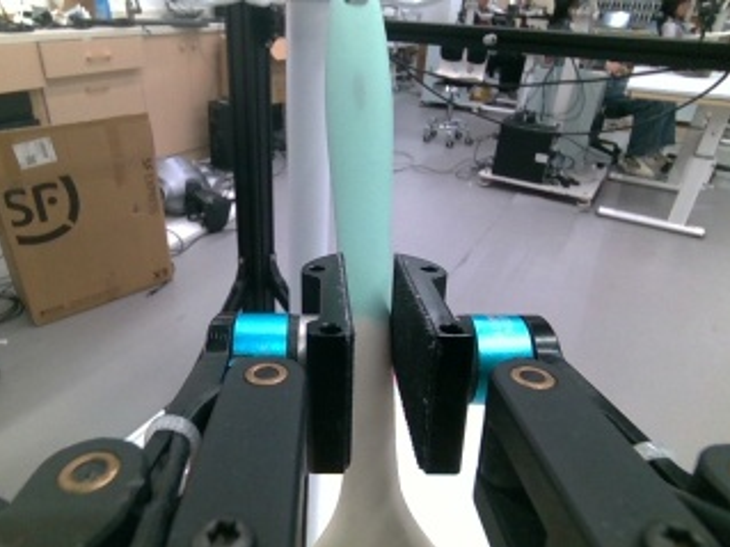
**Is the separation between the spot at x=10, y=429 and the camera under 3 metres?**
yes

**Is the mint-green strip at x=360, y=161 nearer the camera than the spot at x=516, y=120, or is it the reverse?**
the mint-green strip at x=360, y=161

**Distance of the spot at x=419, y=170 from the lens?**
3.44 metres

